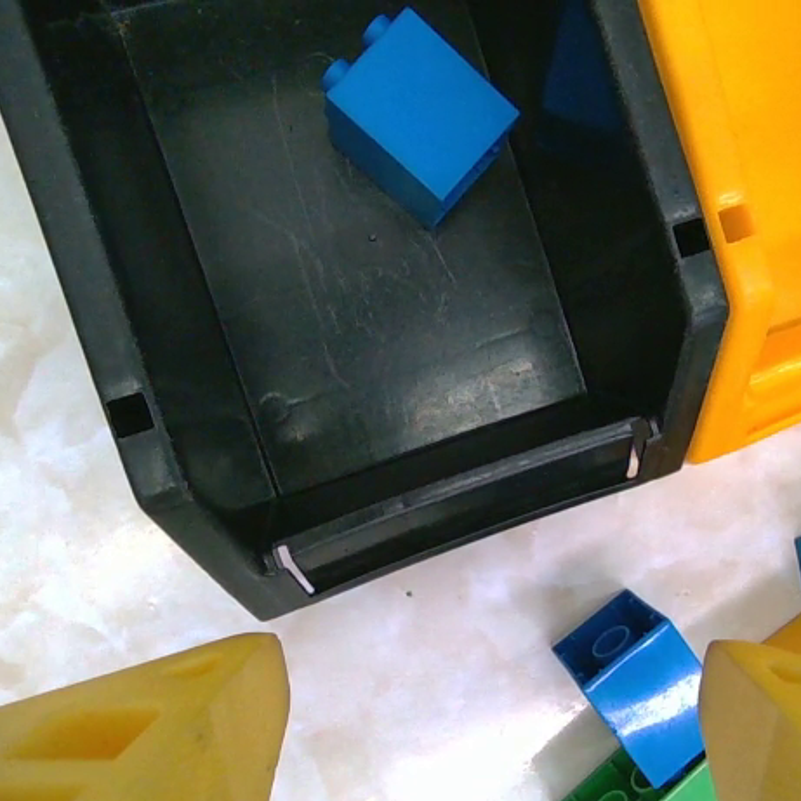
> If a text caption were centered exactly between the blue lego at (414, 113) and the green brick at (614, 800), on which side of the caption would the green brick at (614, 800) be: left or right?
right
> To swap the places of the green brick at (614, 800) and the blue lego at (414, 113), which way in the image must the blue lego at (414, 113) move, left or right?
right
